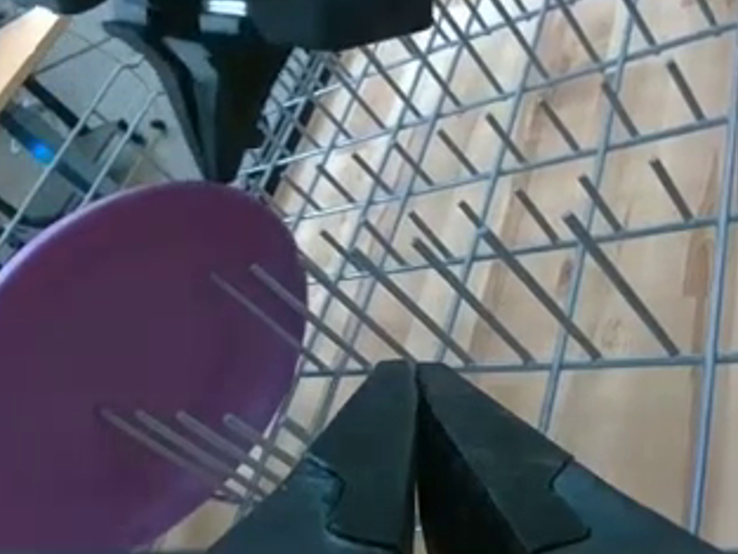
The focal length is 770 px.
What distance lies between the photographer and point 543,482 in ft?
0.23

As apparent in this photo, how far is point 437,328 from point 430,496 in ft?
1.07

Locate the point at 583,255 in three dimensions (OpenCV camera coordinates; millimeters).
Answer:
(111, -11, 401)

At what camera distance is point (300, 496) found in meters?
0.07

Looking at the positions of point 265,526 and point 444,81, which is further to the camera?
point 444,81

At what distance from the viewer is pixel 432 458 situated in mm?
88

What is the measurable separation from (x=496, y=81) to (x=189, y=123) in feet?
0.88

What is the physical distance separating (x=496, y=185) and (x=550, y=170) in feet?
0.12

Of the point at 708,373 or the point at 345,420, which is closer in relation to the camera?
the point at 345,420

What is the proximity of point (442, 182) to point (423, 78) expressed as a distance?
132mm

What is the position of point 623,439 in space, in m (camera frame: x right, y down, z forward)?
(0.109, 0.070, 0.334)

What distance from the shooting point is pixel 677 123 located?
42.3 cm

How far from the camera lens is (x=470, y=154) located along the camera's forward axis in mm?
509

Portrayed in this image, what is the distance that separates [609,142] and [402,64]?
240mm

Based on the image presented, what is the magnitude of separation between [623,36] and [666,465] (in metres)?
0.28

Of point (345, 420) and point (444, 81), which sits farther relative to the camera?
point (444, 81)

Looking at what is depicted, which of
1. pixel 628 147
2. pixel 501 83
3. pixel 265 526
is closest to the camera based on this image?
pixel 265 526

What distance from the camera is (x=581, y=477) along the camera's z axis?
0.07 metres

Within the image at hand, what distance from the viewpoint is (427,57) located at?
1.990 ft

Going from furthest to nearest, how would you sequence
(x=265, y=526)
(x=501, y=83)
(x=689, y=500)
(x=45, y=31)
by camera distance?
(x=45, y=31)
(x=501, y=83)
(x=689, y=500)
(x=265, y=526)

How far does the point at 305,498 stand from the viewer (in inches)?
2.59

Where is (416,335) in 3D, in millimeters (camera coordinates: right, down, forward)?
(26, 33, 440)

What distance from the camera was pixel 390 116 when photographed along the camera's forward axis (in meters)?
0.58
